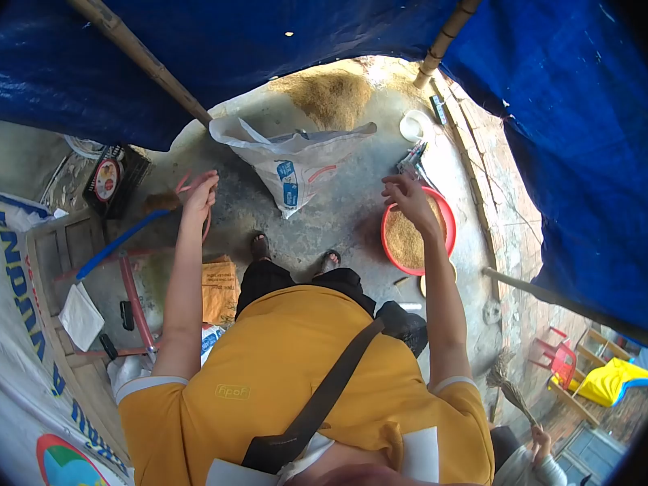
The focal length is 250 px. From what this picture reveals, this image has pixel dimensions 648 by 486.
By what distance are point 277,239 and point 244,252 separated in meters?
0.191

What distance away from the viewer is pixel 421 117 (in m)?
1.312

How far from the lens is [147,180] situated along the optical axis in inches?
46.48

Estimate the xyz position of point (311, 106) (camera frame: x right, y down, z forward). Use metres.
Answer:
(-0.060, -0.759, 1.236)

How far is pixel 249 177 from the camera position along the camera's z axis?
50.05 inches

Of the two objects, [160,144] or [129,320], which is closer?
[129,320]

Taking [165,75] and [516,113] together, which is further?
[516,113]

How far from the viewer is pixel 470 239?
1.419m

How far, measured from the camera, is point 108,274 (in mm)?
652

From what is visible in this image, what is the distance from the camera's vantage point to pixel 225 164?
1.241 metres

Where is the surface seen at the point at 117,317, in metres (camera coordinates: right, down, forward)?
(-0.747, 0.278, 0.647)

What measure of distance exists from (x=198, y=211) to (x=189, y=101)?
82.7cm

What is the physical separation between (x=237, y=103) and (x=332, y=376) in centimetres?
143.3

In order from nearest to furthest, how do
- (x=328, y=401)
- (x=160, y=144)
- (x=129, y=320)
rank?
(x=328, y=401) → (x=129, y=320) → (x=160, y=144)

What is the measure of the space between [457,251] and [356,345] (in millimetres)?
1391

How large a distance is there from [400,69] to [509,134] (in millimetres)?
886

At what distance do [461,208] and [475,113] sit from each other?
72.8 centimetres

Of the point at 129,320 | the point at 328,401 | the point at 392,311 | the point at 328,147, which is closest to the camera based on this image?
the point at 328,401

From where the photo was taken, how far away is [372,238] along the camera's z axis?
135.1cm

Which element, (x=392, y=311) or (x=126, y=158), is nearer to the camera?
(x=392, y=311)

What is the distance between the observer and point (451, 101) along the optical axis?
1.266 m

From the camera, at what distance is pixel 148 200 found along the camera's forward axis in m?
1.196

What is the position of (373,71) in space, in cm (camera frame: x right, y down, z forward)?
(33.0, -107.4, 127.0)
